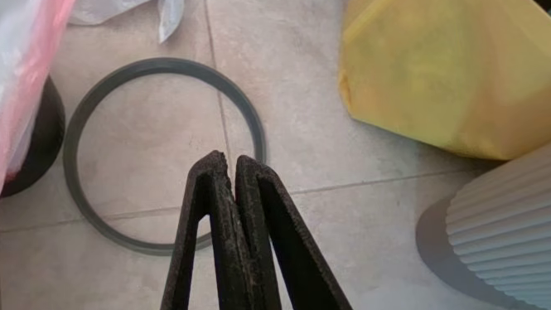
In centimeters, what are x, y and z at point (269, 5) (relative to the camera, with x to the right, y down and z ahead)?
(-1.2, -20.2, 74.6)

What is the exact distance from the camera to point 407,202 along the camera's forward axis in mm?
697

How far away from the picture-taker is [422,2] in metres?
0.567

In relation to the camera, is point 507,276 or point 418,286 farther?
point 418,286

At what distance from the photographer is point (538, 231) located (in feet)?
1.476

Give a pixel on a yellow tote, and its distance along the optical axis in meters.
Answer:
(471,50), 0.538 meters

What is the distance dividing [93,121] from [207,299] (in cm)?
27.4

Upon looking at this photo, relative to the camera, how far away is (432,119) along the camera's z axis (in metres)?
0.614

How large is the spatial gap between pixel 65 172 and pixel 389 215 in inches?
16.27

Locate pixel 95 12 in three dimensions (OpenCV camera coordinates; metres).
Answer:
(-0.237, -0.186, 0.681)

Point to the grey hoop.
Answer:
(163, 153)

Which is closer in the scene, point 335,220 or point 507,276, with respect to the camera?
point 507,276

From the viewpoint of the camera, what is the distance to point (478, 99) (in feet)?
1.845

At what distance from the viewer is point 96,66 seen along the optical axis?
2.274ft

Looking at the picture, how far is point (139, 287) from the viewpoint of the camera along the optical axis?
0.624 meters

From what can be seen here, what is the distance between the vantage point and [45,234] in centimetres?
62.6

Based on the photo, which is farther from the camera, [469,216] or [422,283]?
[422,283]

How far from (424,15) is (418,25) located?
0.015 metres

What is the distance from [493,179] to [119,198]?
0.418m
